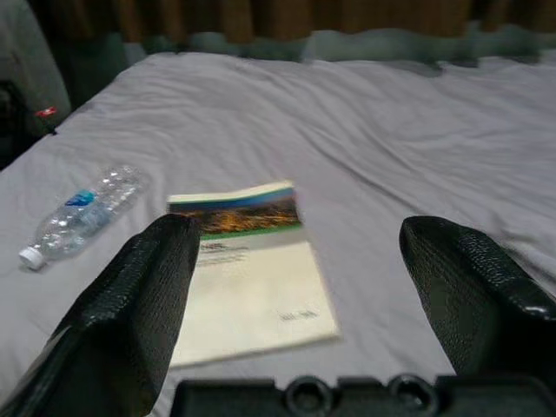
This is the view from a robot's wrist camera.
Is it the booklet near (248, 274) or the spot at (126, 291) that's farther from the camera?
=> The booklet near (248, 274)
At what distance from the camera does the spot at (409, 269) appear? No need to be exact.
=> 10 cm
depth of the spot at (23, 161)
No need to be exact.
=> 68 cm
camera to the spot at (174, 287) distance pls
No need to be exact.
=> 8 cm
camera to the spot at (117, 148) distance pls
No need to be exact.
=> 69 cm
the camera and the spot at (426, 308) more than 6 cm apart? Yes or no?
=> Yes
